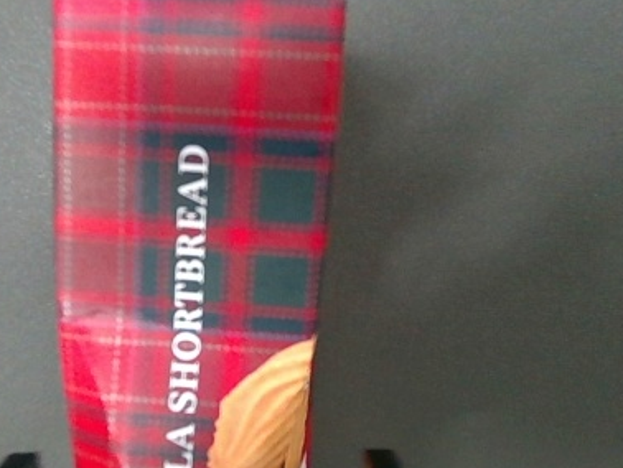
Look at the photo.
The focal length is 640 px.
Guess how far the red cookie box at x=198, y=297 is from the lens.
Approx. 3 inches

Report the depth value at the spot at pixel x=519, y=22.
Approx. 7 inches

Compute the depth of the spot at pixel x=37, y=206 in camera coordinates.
Approx. 7 inches

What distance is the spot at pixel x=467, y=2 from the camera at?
Approx. 7 inches

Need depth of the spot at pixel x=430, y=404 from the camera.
Approx. 8 inches

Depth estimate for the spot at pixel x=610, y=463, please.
Approx. 8 inches

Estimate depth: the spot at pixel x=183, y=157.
Approx. 3 inches

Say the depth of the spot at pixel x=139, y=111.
Approx. 3 inches

